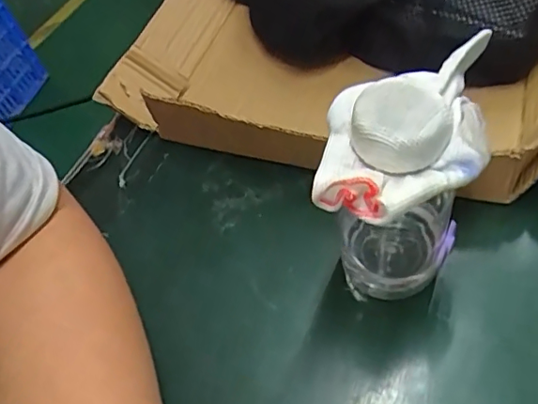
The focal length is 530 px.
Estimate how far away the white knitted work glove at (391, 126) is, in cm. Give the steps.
Endpoints: (313, 202), (490, 31)
Real size ≈ 11.8 cm
Size in the image = sqrt((490 - 313)^2 + (202 - 31)^2) = 246 px
Distance = focal length * real size / size in the image = 530 * 11.8 / 246 = 25.4 cm
